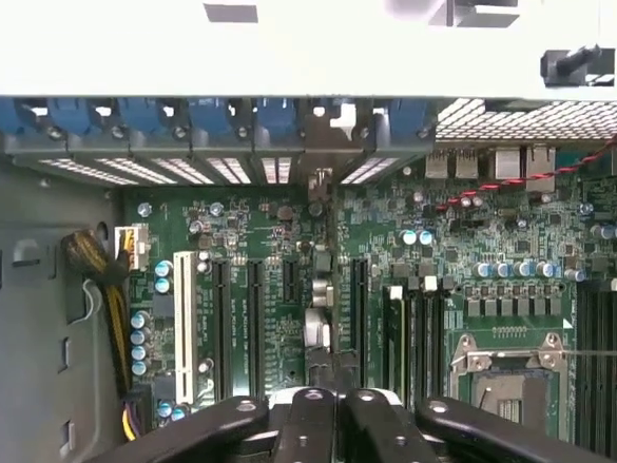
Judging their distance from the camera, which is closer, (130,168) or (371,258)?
(130,168)

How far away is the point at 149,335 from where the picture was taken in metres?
0.243

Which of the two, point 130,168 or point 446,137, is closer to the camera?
point 130,168

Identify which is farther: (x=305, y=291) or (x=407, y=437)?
(x=305, y=291)

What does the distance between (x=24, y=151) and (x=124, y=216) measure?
111mm

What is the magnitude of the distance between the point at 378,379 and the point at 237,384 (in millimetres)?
85

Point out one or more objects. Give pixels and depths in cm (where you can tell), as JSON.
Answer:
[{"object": "gpu", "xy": [325, 320]}, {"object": "processor socket", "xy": [511, 368], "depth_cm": 25.6}]

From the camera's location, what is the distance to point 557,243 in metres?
0.260

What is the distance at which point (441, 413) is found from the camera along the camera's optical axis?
0.098 meters

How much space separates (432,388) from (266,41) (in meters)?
0.227

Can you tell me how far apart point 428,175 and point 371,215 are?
4.1cm

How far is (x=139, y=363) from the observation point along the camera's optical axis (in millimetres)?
237

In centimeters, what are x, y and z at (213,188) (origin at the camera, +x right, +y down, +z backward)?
(-5.6, -2.6, -24.8)

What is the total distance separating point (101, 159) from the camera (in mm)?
152

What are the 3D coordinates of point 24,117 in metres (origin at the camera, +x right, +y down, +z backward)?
(-0.088, -0.035, -0.128)

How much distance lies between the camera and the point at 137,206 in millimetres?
245

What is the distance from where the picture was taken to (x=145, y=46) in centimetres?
9.6

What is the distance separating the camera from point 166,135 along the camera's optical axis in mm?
137
